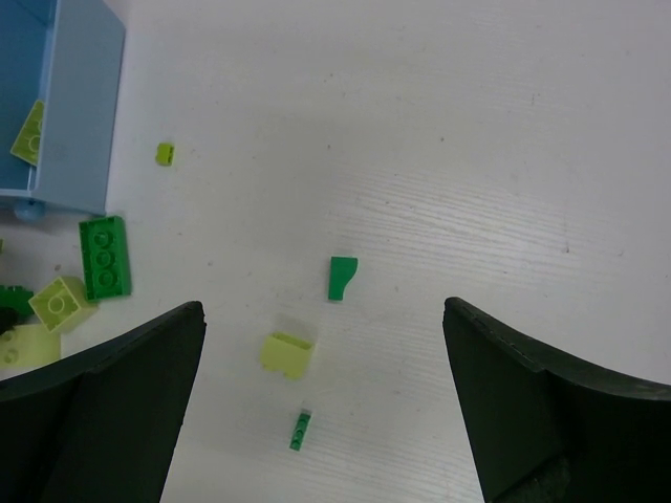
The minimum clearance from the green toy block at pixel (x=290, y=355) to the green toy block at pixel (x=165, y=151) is 16 centimetres.
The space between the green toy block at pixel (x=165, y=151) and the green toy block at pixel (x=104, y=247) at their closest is 5 centimetres.
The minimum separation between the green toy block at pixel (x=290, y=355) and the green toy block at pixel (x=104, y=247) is 12 centimetres.
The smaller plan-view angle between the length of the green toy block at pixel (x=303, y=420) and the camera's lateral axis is 71°.
